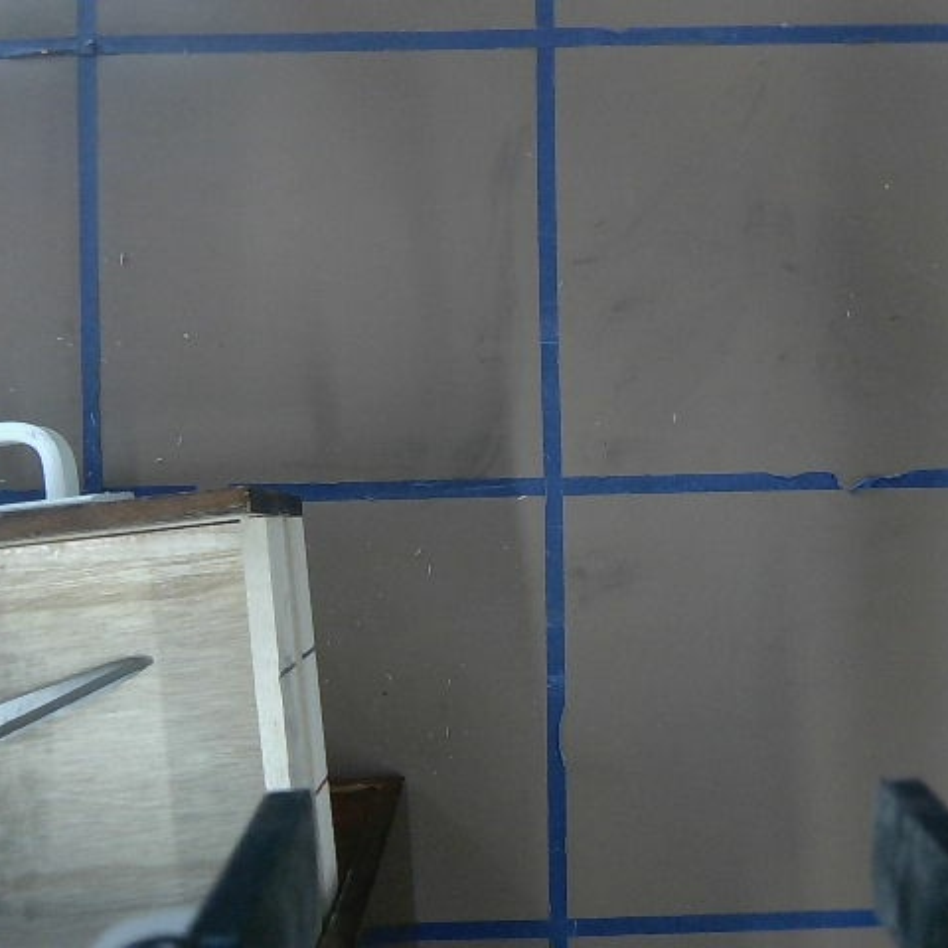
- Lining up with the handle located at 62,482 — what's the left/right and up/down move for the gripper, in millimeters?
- Left by 238 millimetres, up by 25 millimetres.
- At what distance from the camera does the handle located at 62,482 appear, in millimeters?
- 447 millimetres.
